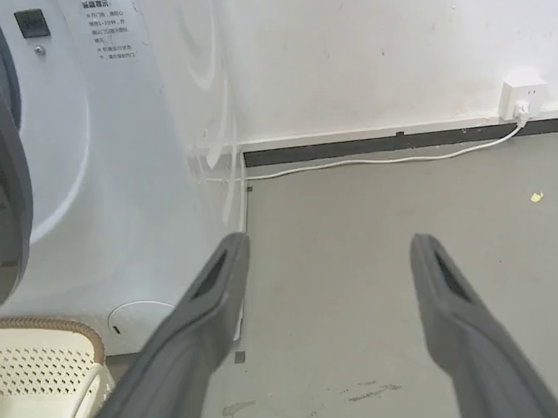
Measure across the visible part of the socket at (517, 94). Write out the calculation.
Actual size ~ 11.3 cm
Opposite edges: (501, 94), (547, 94)
Size in the image = 547 - 501 = 46 px
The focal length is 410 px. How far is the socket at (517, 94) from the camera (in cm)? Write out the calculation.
Distance = focal length * actual size / size in the image = 410 * 11.3 / 46 = 100.7 cm
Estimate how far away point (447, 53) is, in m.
0.910
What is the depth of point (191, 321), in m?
0.082
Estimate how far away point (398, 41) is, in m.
0.881
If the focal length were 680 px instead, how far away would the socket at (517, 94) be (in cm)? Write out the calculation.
Distance = focal length * actual size / size in the image = 680 * 11.3 / 46 = 167.0 cm
